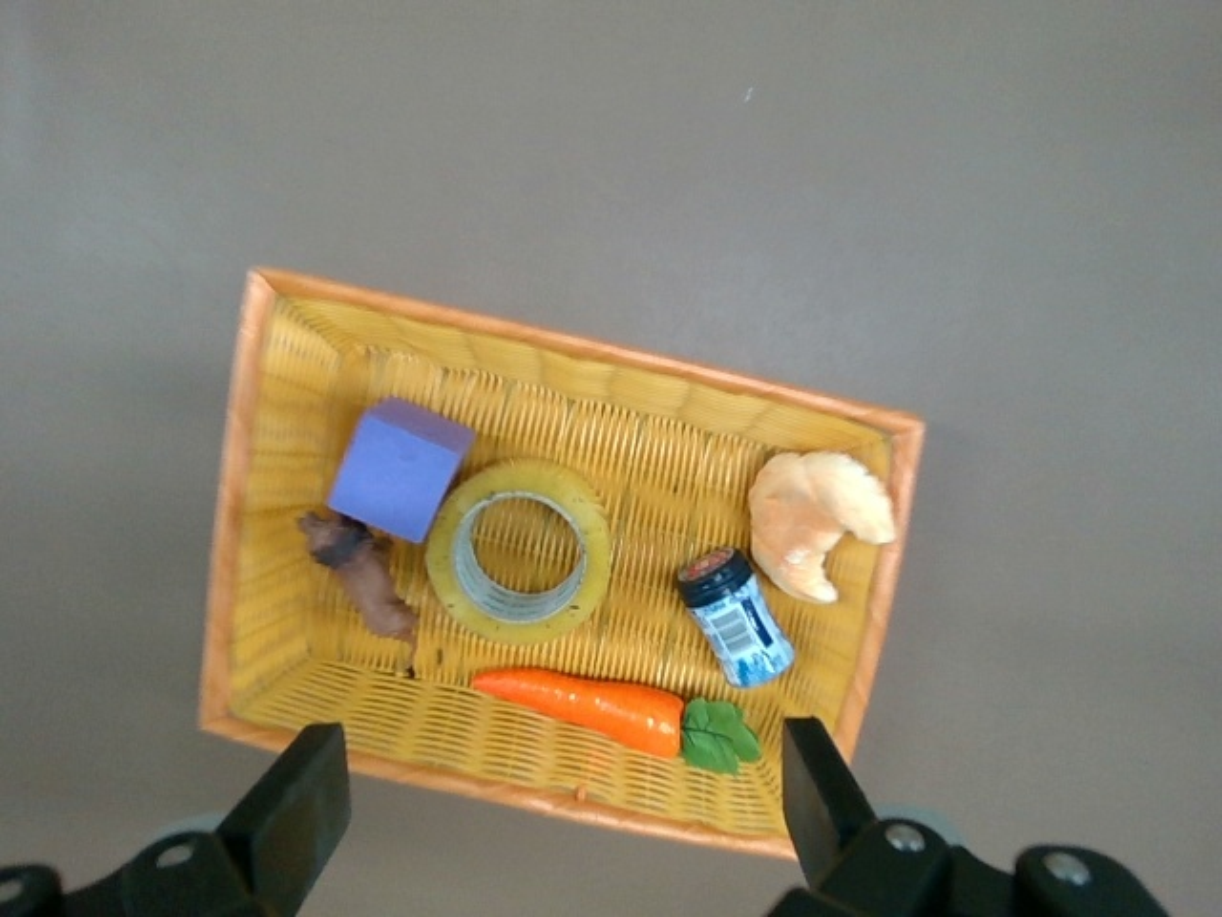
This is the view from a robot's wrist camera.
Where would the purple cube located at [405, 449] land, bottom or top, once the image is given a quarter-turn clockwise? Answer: Top
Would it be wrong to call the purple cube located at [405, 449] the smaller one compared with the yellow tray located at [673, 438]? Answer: No
